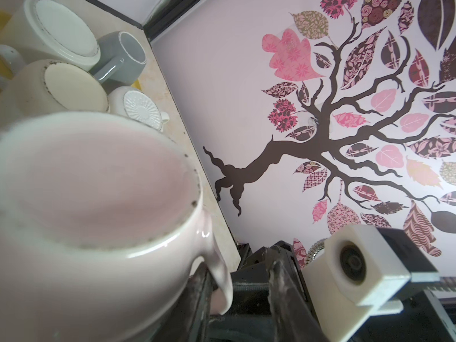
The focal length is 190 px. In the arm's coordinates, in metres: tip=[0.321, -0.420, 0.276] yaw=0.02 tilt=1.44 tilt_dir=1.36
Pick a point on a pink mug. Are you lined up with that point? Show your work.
Pink mug: at (58, 180)
Going straight down, the gripper lands at: (226, 275)
Error right in the image ≈ -0.077 m
Error up in the image ≈ 0.004 m
Image right, in the arm's axes = (cos(yaw), sin(yaw)) = (cos(0.02), sin(0.02)) = (1.000, 0.020)
Image up, in the arm's axes = (-sin(yaw), cos(yaw)) = (-0.020, 1.000)
Move = error right · image right + error up · image up = -0.077 · (1.000, 0.020) + 0.004 · (-0.020, 1.000) = (-0.077, 0.002) m
New position = tip + move = (0.321, -0.420) + (-0.077, 0.002) = (0.244, -0.418) m
Distance to move = √((-0.077)² + 0.002²) = 0.077 m
Lined up (within 0.02 m)? 0.077 ≥ 0.02, so no
